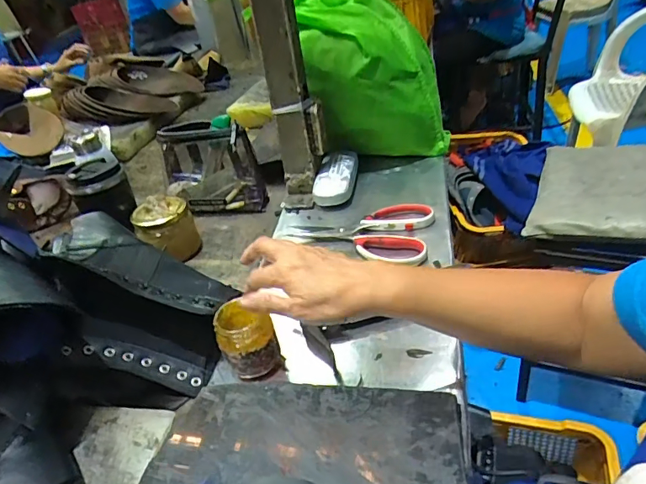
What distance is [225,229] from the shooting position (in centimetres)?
79.4

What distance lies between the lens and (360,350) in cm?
49.8

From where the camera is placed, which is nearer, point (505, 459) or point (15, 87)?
point (505, 459)

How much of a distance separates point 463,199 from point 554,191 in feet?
1.656

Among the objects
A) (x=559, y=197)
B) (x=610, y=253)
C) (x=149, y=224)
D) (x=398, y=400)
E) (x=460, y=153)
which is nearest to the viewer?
(x=398, y=400)

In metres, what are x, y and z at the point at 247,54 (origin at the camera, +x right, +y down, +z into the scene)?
(-0.271, -0.677, 1.702)

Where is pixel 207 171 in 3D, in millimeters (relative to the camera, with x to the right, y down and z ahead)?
(-199, -121, 815)

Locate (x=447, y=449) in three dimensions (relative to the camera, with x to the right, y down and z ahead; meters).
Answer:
(0.097, 0.163, 0.371)

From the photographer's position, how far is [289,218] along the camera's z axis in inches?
30.04

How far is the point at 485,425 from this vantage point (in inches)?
42.40

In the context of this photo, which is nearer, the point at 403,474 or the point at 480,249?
the point at 403,474

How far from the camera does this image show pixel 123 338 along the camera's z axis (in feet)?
1.652

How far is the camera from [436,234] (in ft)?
2.150

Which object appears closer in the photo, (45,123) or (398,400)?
(398,400)

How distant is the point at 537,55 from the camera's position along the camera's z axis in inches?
92.62

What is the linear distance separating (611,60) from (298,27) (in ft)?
5.668

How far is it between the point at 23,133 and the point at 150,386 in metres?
0.923

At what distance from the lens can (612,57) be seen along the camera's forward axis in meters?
1.856

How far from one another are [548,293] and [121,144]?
97.5cm

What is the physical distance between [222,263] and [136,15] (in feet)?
6.109

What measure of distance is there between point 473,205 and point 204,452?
134.2cm

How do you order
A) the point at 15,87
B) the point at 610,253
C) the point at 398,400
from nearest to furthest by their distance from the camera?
the point at 398,400, the point at 610,253, the point at 15,87

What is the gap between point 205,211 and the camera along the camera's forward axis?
32.59 inches
